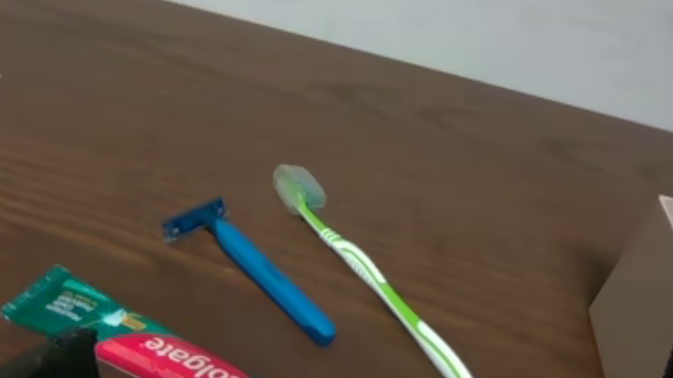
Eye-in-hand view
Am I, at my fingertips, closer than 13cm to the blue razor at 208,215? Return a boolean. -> false
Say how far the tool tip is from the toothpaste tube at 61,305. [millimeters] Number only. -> 232
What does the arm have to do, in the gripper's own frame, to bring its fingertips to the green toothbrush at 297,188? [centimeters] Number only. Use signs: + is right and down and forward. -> -4.9, 12.1, 26.1
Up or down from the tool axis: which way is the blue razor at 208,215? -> down
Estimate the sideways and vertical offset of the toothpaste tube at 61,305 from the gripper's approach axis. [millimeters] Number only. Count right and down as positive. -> -144, 115
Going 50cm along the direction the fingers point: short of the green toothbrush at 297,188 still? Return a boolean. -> false
